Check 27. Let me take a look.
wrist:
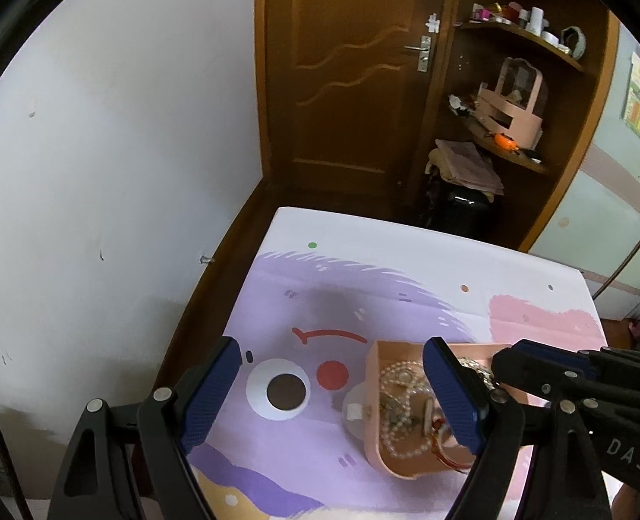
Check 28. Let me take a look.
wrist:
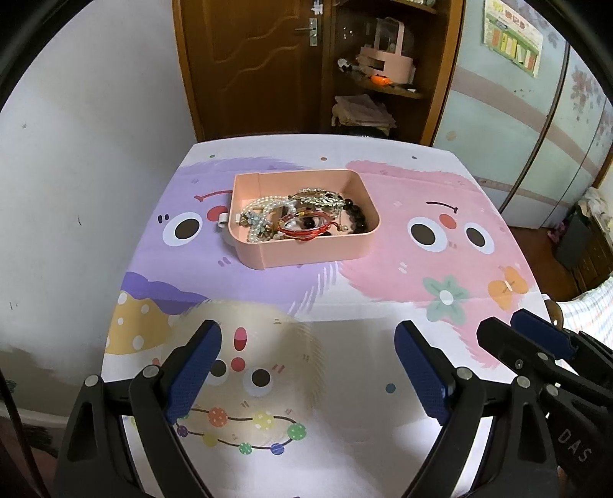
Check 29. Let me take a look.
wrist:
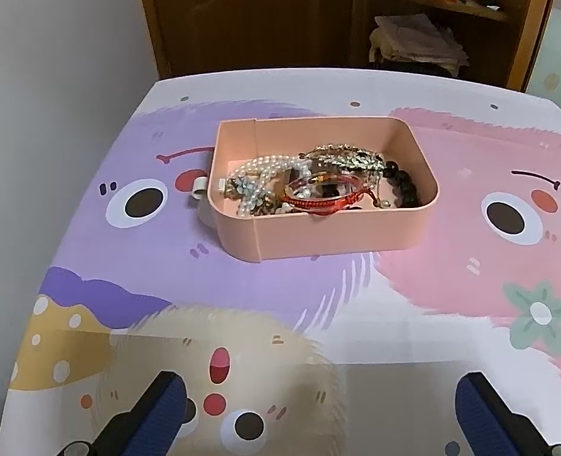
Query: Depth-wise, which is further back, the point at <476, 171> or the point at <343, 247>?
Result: The point at <476, 171>
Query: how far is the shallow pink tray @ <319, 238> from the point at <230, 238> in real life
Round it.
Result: 0.06 m
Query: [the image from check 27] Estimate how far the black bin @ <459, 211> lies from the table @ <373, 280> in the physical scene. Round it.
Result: 0.88 m
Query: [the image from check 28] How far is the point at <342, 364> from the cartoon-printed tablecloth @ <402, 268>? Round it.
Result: 0.14 m
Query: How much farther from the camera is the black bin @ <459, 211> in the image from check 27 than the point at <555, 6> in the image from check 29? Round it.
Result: 0.40 m
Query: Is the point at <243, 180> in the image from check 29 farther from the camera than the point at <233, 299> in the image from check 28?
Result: Yes
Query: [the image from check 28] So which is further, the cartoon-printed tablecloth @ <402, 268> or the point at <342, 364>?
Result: The cartoon-printed tablecloth @ <402, 268>
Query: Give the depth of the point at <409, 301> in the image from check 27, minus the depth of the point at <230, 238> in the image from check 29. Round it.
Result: 0.05 m
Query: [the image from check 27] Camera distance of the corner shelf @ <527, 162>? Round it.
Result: 0.62 m
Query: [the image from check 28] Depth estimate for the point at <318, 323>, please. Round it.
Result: 0.24 m
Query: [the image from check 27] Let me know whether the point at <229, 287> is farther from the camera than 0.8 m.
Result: Yes
